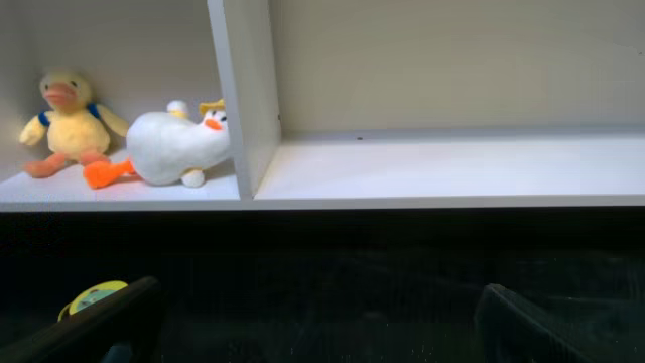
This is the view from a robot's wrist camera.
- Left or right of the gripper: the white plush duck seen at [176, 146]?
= left
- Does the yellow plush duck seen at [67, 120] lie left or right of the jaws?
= left
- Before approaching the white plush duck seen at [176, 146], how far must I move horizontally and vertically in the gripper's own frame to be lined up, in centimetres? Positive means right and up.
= [-14.4, -4.6]
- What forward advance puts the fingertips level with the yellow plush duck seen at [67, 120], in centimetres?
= 30.7
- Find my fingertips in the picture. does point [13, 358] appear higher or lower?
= lower
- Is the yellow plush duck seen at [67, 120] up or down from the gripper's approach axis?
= down
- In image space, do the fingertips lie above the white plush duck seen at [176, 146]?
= no
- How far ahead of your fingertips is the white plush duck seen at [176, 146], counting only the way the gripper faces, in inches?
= 8.8
